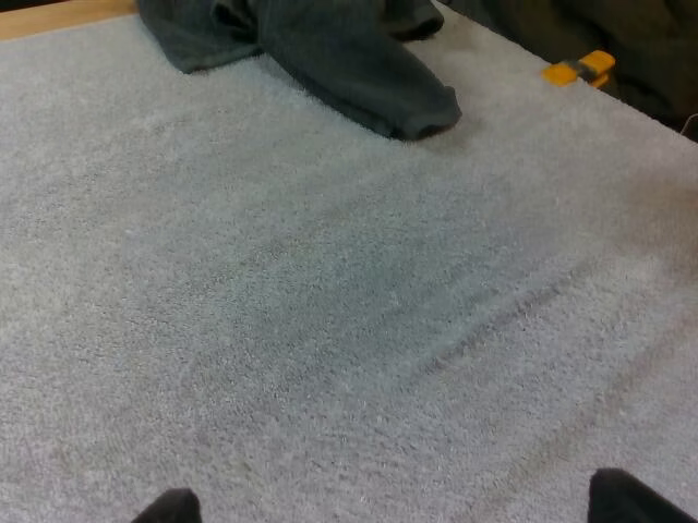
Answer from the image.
Between the point at [486, 184] and the point at [340, 265], the one that comes first in depth is the point at [340, 265].
Between the point at [338, 117] and the point at [12, 474], the one that comes first in depth is the point at [12, 474].
Between the point at [307, 379] and the point at [196, 145], the one that comes first in depth is the point at [307, 379].
